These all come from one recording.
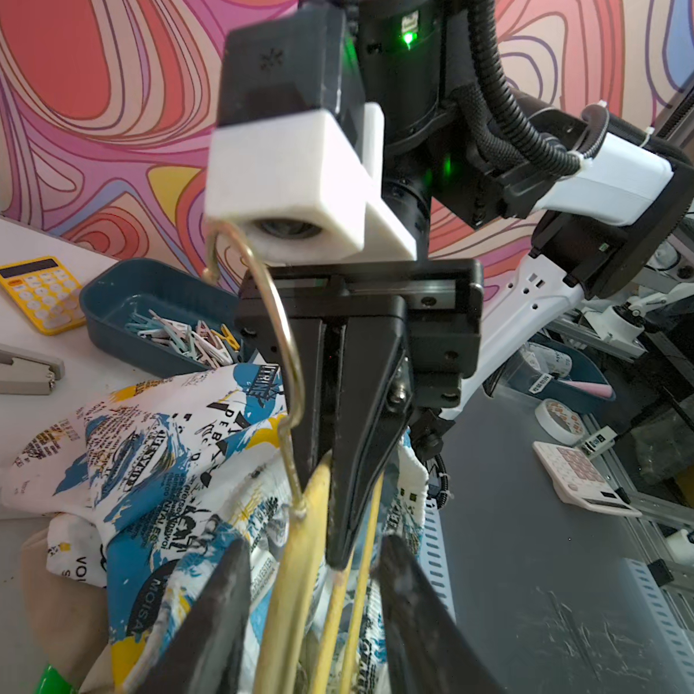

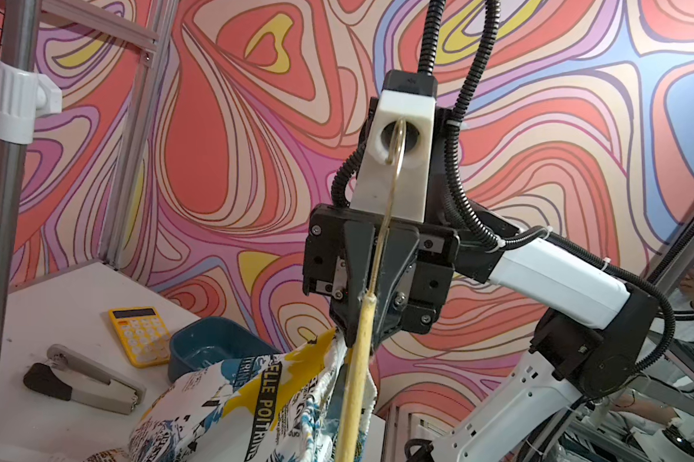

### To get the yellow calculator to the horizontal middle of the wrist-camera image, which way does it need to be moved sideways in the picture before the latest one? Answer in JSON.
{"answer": "right"}

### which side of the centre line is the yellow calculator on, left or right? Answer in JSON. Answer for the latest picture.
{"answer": "left"}

